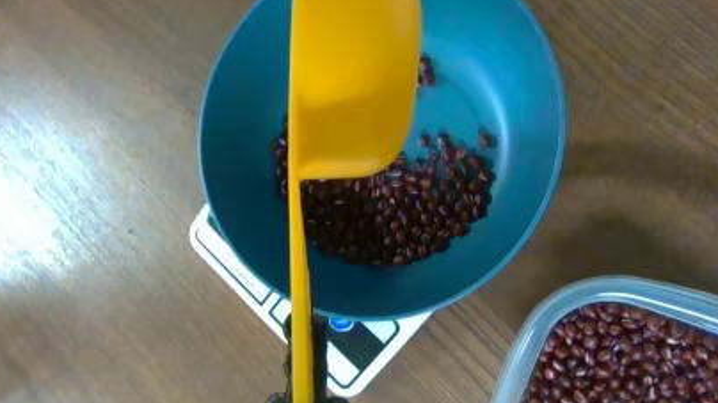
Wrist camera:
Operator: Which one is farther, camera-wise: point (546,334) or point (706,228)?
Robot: Point (706,228)
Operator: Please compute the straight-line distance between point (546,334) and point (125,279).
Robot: Approximately 293 mm
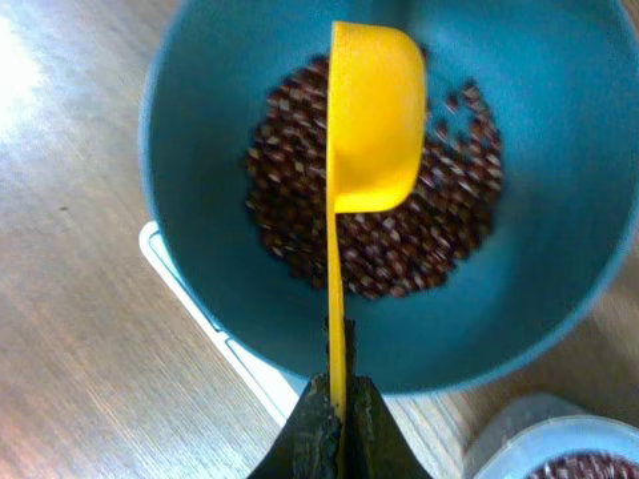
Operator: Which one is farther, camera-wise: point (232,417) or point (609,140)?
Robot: Point (232,417)
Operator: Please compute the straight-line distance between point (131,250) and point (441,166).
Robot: Approximately 192 mm
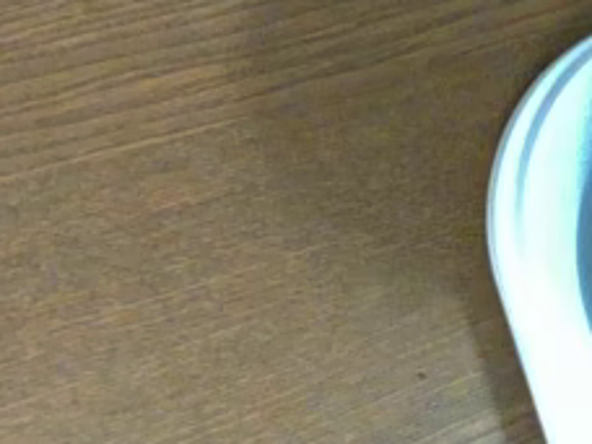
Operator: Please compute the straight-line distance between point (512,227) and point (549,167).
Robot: Approximately 24 mm
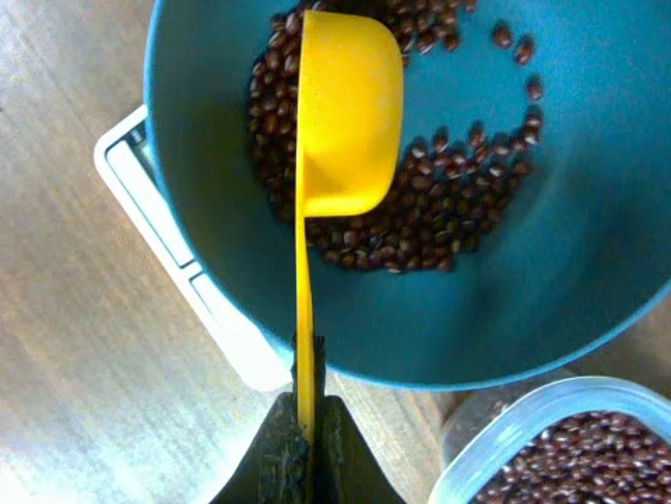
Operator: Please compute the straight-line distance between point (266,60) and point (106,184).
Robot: Approximately 113 mm
